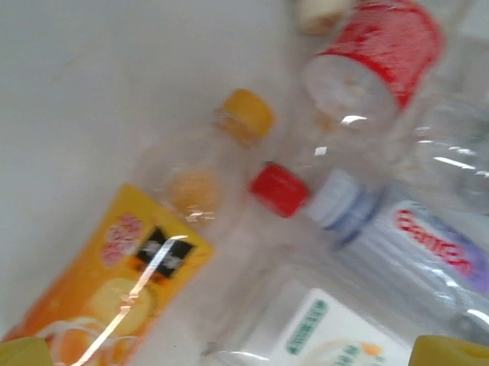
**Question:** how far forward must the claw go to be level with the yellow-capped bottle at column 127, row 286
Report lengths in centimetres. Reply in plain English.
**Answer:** The yellow-capped bottle at column 127, row 286: 7.1 centimeters.

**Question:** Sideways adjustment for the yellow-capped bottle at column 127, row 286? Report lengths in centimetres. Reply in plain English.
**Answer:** Just about 4.8 centimeters to the left.

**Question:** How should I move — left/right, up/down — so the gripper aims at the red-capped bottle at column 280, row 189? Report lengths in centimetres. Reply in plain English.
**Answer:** Jog 2.8 centimeters to the right and 0.2 centimeters up.

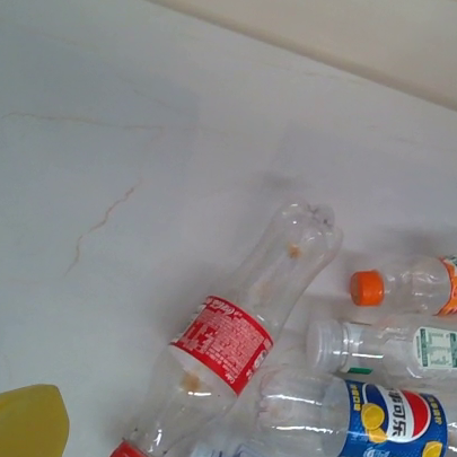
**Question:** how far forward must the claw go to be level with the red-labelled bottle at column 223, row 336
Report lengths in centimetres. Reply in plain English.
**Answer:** The red-labelled bottle at column 223, row 336: 17.1 centimeters.

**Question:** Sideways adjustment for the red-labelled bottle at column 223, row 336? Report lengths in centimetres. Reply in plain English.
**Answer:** Just about 4.0 centimeters to the left.

